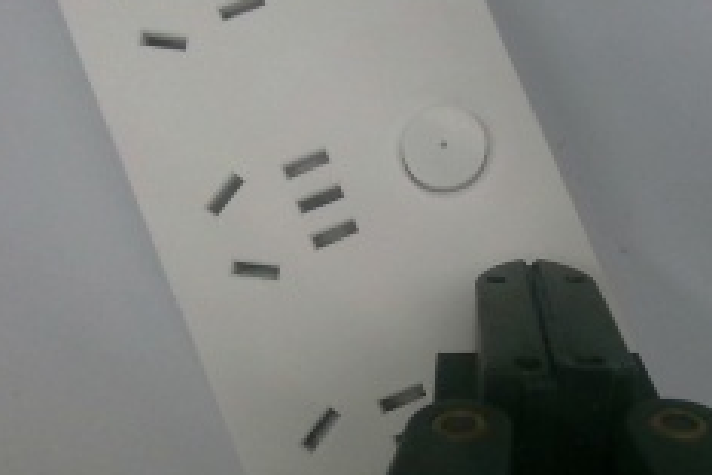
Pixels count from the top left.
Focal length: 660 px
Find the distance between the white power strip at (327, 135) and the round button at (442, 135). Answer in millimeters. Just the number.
19

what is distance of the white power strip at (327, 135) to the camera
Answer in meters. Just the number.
0.108

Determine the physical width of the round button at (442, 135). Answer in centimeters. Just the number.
1.3

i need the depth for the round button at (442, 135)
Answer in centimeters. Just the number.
10.8

